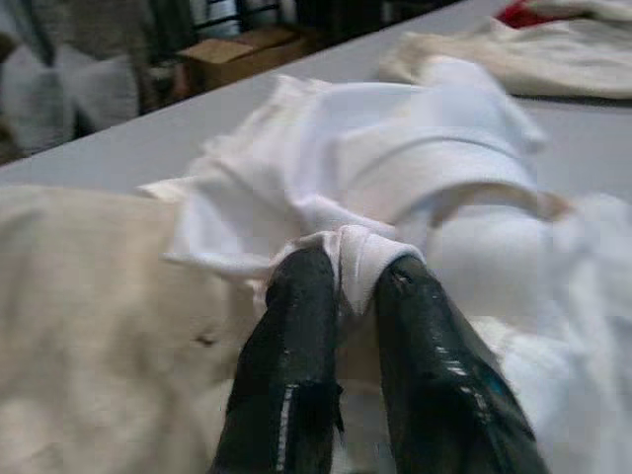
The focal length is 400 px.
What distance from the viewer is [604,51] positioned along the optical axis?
0.444 m

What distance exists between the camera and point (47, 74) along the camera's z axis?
0.931 meters

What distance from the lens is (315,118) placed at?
152mm

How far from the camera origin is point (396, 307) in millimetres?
73

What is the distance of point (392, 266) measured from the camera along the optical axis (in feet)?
0.272

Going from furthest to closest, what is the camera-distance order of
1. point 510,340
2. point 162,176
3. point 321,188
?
point 162,176, point 321,188, point 510,340

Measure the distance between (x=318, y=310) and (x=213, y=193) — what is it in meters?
0.097

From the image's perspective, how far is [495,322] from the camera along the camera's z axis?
0.097m

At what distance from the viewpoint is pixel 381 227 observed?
0.108 meters

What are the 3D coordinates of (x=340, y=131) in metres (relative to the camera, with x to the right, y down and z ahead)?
(0.008, -0.040, 0.150)

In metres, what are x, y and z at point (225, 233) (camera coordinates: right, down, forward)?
(-0.033, -0.002, 0.144)

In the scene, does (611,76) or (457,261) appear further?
(611,76)

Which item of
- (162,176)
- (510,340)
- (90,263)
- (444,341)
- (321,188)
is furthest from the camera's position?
(162,176)

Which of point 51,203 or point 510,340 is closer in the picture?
point 510,340

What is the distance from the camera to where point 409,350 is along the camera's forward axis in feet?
0.213

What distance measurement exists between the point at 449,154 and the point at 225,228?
0.263 ft

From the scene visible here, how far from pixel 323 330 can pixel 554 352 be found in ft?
0.190

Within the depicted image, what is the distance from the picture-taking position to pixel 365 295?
3.34 inches

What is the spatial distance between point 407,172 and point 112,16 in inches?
46.97

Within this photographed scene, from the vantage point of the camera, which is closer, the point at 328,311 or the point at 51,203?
the point at 328,311

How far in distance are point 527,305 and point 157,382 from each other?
0.510ft

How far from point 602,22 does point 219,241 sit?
0.563 m

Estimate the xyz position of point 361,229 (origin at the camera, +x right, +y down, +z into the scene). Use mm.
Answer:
(10, -2, 95)
